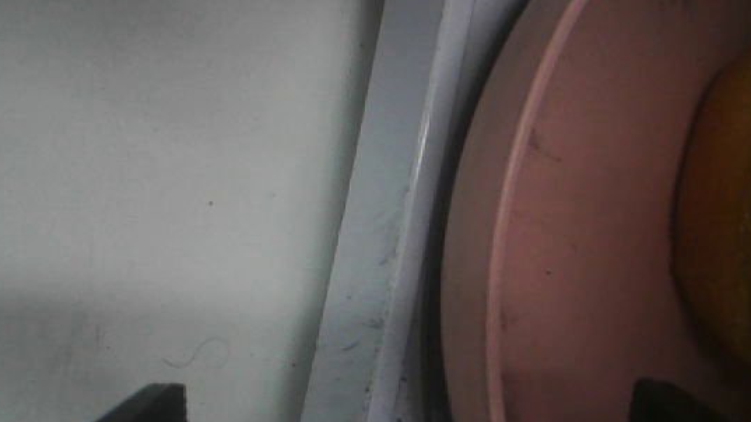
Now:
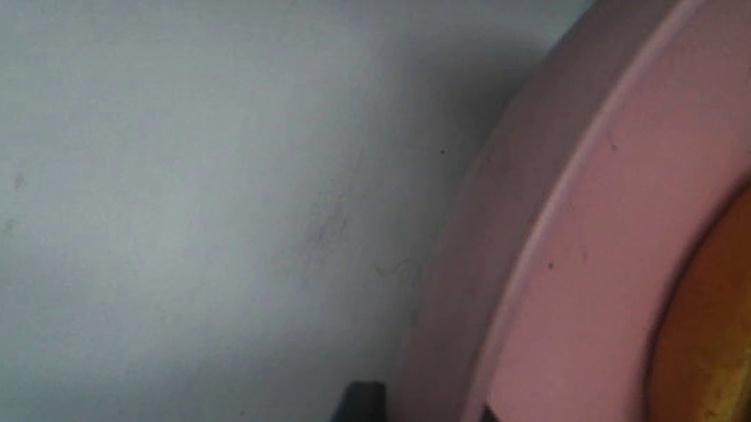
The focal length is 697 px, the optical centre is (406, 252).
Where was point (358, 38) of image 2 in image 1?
[33, 140]
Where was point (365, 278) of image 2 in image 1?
hidden
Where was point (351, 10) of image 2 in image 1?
[8, 111]
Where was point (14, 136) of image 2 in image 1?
out of view
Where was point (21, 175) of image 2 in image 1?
out of view
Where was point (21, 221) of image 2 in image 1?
out of view
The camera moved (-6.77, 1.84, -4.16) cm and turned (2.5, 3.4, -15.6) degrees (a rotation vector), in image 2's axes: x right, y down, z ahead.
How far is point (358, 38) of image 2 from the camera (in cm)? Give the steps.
Same point in image 1: (33, 140)
Lens distortion: small
With the camera's turn undone = (33, 140) rotated by (-2.5, -3.4, 15.6) degrees = (24, 64)
Disparity in x = 24 - 358 = -334 px
Pixels from centre = 24 - 406 = -382 px
Depth = (focal length * move right - pixels from centre * move ahead) / disparity = (697 * (-6.77) - (-382) * (-4.16)) / (-334) = (-4718.69 - 1589.12) / (-334) = -6307.81 / (-334) = 18.9 cm
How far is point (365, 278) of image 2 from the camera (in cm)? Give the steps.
Same point in image 1: hidden, so can't triangulate
Depth ~ 21.1 cm
